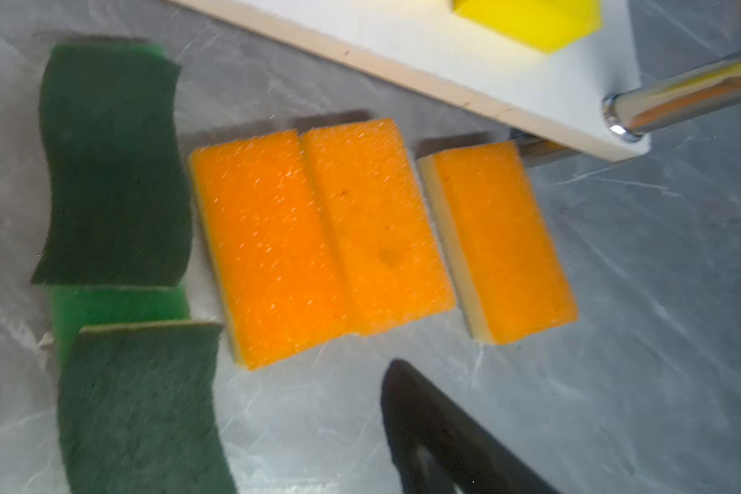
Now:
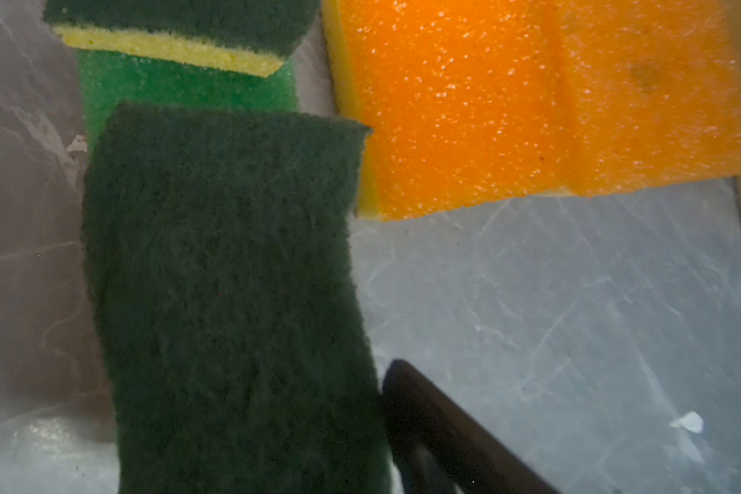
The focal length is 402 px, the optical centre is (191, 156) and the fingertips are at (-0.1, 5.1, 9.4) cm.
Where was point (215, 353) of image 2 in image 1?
[140, 486]
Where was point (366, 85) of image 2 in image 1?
[229, 284]
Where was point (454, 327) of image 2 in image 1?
[305, 432]
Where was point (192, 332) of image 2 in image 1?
[125, 475]
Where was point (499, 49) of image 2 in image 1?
[304, 252]
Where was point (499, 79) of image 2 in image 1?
[305, 270]
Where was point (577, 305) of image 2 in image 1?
[380, 404]
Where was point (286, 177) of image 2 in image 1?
[175, 367]
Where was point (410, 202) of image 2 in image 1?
[260, 357]
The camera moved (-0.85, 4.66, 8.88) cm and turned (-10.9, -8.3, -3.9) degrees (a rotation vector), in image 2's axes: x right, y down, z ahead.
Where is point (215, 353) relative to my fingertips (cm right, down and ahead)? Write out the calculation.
Match in image 1: (140, 486)
Lens distortion: small
Corrected for the turn = (140, 486) rotated by (10.9, 8.3, 3.9) degrees = (184, 370)
Parallax in x = 184 - 215 = -31 px
Pixels from centre = 184 - 191 = -7 px
Depth = (focal length * move right - pixels from centre * move ahead) / parallax = (402 * (-0.85) - (-7) * 8.88) / (-31) = (-341.7 - (-62.16)) / (-31) = -279.54 / (-31) = 9.0 cm
Right of the camera: about 0.6 cm
Down from the camera: about 4.2 cm
Offset = (right, down, depth) - fingertips = (0.6, 4.2, 9.0) - (-0.1, 5.1, 9.4) = (0.7, -0.9, -0.4) cm
Is that point where the fingertips would close? maybe
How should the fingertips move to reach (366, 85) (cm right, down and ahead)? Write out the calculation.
Match in image 1: (229, 284)
Lens distortion: small, but non-square pixels can throw off triangulation
Depth: about 13.0 cm
Right of the camera = (x - centre x) * depth / focal length = (366 - 191) * 13.0 / 402 = 5.7 cm
Down from the camera = (y - centre y) * depth / focal length = (85 - 156) * 13.0 / 402 = -2.3 cm
Offset = (right, down, depth) - fingertips = (5.7, -2.3, 13.0) - (-0.1, 5.1, 9.4) = (5.8, -7.4, 3.6) cm
Is that point where the fingertips would close? no
